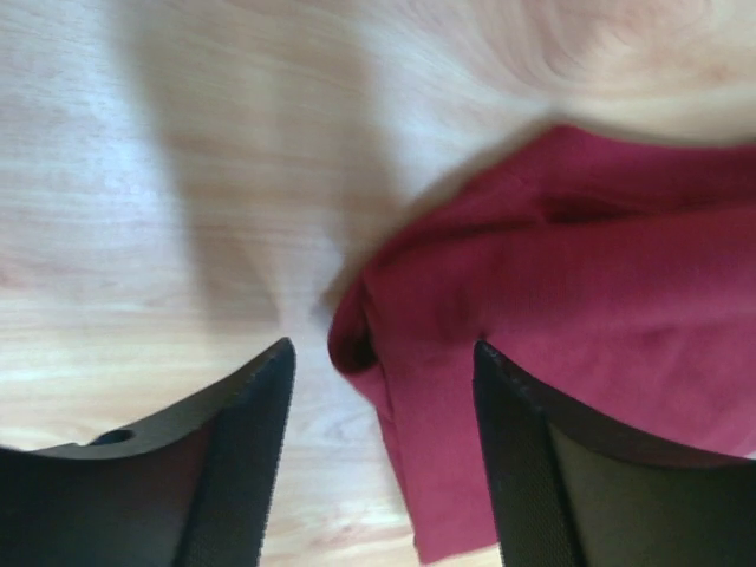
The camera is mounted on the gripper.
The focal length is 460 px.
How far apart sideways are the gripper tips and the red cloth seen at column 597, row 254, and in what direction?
Right by 6.4 centimetres
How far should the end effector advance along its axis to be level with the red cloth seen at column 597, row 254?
About 1.4 centimetres
